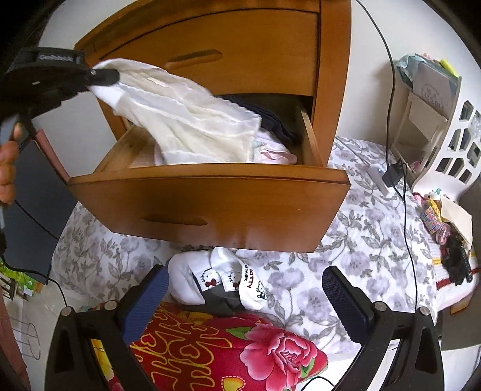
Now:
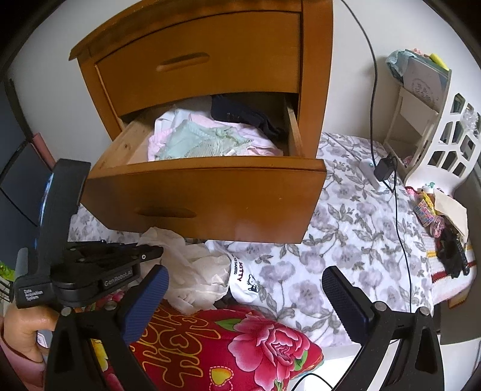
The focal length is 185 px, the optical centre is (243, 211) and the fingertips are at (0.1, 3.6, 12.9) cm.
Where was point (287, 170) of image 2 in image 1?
[308, 181]
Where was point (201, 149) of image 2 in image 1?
[211, 153]
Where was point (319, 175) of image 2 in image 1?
[342, 187]
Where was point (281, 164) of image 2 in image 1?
[303, 173]
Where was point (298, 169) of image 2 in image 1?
[320, 180]
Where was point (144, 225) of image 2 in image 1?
[150, 230]
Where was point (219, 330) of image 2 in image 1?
[230, 339]
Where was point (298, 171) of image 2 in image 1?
[320, 182]
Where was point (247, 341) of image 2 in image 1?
[259, 350]
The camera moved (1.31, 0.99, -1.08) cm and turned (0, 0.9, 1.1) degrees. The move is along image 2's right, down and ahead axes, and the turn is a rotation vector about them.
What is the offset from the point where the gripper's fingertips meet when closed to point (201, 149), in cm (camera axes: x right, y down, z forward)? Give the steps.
Match in image 1: (211, 153)
Lens distortion: small
Corrected for the turn = (211, 153) rotated by (0, -0.9, -1.1) degrees = (207, 153)
Disparity in x = 207 - 201 = 6 px, too small to triangulate
Depth ≈ 23.3 cm
Right of the camera ≈ -5.7 cm
Down from the camera ≈ -8.2 cm
Offset = (right, down, depth) - fingertips = (-5.7, -8.2, 23.3) - (0.1, 3.6, 12.9) = (-5.8, -11.8, 10.4) cm
Between the fingers? no
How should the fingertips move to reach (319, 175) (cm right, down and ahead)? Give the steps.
Match in image 1: (342, 187)
Lens distortion: too large to triangulate
Depth ≈ 15.2 cm
Right of the camera ≈ 6.7 cm
Down from the camera ≈ -3.2 cm
Offset = (right, down, depth) - fingertips = (6.7, -3.2, 15.2) - (0.1, 3.6, 12.9) = (6.6, -6.8, 2.3) cm
Between the fingers? no
